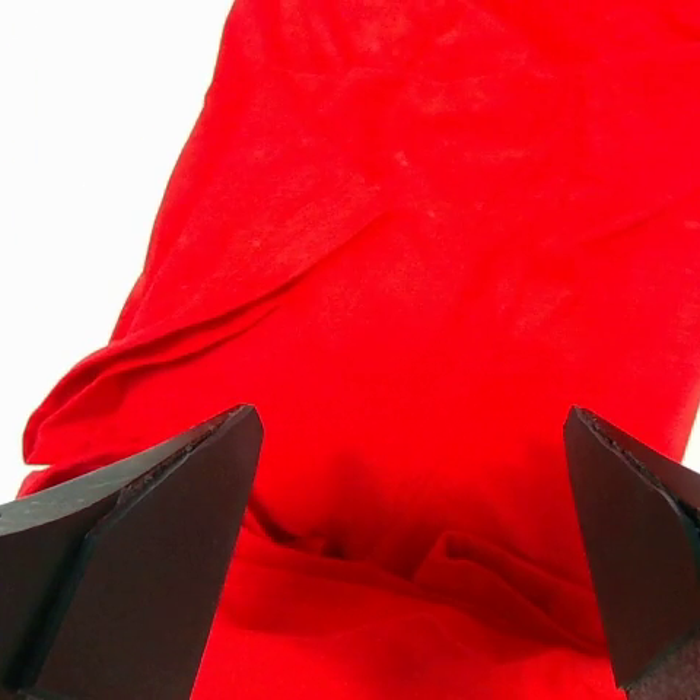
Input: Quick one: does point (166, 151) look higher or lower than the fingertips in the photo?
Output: higher
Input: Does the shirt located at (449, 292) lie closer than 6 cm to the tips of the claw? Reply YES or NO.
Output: NO
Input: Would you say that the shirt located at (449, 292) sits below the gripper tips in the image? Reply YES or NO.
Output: NO
